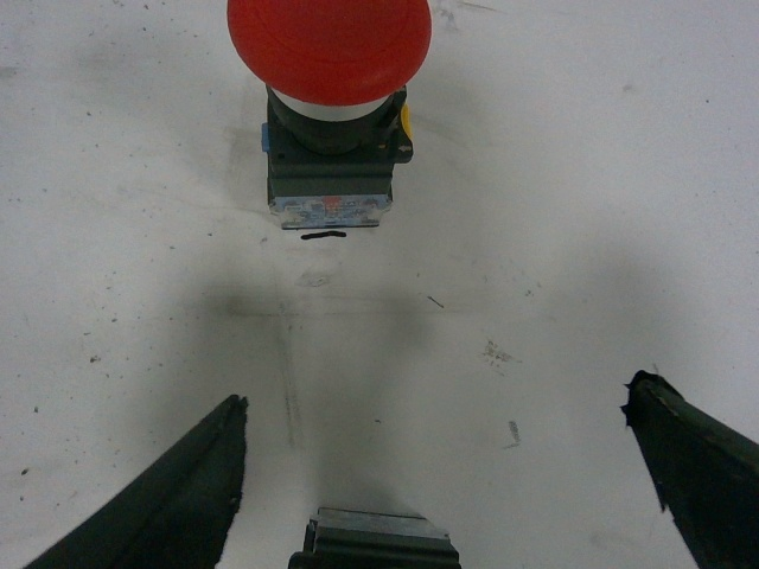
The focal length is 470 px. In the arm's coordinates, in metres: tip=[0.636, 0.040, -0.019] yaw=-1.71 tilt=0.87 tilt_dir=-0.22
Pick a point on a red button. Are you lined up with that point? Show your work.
Red button: pixel (329, 107)
Where the gripper would land if lowered straight down: (388, 414)
Offset right in the image ≈ -0.022 m
Offset up in the image ≈ 0.054 m
Image right, in the arm's axes = (cos(yaw), sin(yaw)) = (cos(-1.71), sin(-1.71)) = (-0.139, -0.990)
Image up, in the arm's axes = (-sin(yaw), cos(yaw)) = (0.990, -0.139)
Move = offset right × image right + offset up × image up = -0.022 × (-0.139, -0.990) + 0.054 × (0.990, -0.139) = (0.057, 0.014) m
New position = tip + move = (0.636, 0.040) + (0.057, 0.014) = (0.693, 0.054) m
Distance to move = √(0.057² + 0.014²) = 0.059 m
Lined up (within 0.02 m)? 0.059 ≥ 0.02, so no
